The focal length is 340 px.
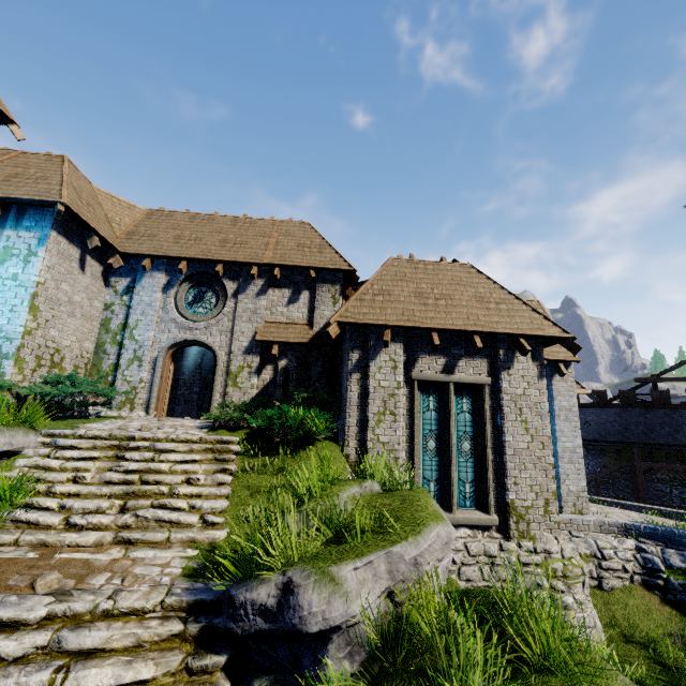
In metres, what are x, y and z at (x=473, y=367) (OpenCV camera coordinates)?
(3.86, 0.71, 10.16)

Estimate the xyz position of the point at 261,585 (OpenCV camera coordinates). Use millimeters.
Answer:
(-987, 2922, 4129)

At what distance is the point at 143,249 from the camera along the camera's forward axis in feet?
42.7

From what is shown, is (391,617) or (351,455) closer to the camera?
(391,617)

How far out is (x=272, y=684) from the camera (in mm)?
3883

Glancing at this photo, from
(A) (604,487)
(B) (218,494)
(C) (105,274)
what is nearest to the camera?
(B) (218,494)

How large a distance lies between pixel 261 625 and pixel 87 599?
2407 millimetres

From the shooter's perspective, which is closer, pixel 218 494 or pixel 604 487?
pixel 218 494

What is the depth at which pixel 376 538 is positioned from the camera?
4496mm

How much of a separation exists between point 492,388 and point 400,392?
111 inches

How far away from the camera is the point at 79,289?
1155 cm

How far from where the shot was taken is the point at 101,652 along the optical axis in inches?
160

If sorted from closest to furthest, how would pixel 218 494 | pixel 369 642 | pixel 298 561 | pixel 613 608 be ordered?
pixel 369 642 → pixel 298 561 → pixel 218 494 → pixel 613 608

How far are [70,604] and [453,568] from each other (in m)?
7.73

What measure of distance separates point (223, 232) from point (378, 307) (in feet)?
27.2

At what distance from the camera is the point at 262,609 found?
13.0 feet

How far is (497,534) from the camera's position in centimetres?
910

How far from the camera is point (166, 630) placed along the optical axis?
4.23 meters

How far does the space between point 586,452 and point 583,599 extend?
2548 cm

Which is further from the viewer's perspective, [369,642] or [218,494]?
[218,494]

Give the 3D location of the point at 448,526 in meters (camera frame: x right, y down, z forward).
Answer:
(1.60, 2.78, 5.19)

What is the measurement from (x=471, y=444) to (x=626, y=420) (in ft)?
87.6

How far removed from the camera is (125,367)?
1216cm
